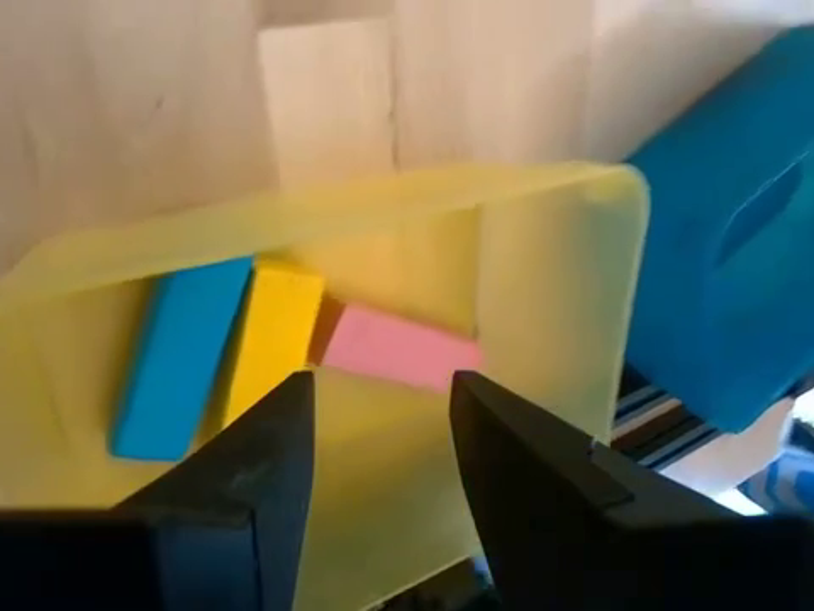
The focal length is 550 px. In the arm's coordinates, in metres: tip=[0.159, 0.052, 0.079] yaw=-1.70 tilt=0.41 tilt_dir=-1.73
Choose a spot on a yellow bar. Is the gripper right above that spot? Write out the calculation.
Yellow bar: at (268, 355)
Where the gripper would land: (274, 283)
Offset right in the picture ≈ -0.003 m
Offset up in the picture ≈ -0.025 m
Picture right, in the arm's axes = (cos(yaw), sin(yaw)) = (cos(-1.70), sin(-1.70)) = (-0.129, -0.992)
Picture up, in the arm's axes = (-sin(yaw), cos(yaw)) = (0.992, -0.129)
Move = offset right * picture right + offset up * picture up = -0.003 * (-0.129, -0.992) + (-0.025) * (0.992, -0.129) = (-0.024, 0.006) m
Goal = tip + move = (0.159, 0.052) + (-0.024, 0.006) = (0.135, 0.058) m
Length of the move = sqrt((-0.024)^2 + 0.006^2) = 0.025 m
Lined up (within 0.02 m)? 0.025 >= 0.02, so no
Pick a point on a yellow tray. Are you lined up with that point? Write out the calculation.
Yellow tray: at (492, 248)
Where the gripper would land: (274, 283)
Offset right in the picture ≈ 0.104 m
Offset up in the picture ≈ -0.006 m, after correcting for the viewing angle (in raw pixels, the point is above the landing spot)
Picture right, in the arm's axes = (cos(yaw), sin(yaw)) = (cos(-1.70), sin(-1.70)) = (-0.129, -0.992)
Picture up, in the arm's axes = (-sin(yaw), cos(yaw)) = (0.992, -0.129)
Move = offset right * picture right + offset up * picture up = 0.104 * (-0.129, -0.992) + (-0.006) * (0.992, -0.129) = (-0.019, -0.102) m
Goal = tip + move = (0.159, 0.052) + (-0.019, -0.102) = (0.140, -0.050) m
Length of the move = sqrt((-0.019)^2 + (-0.102)^2) = 0.104 m
Lined up (within 0.02 m)? 0.104 >= 0.02, so no
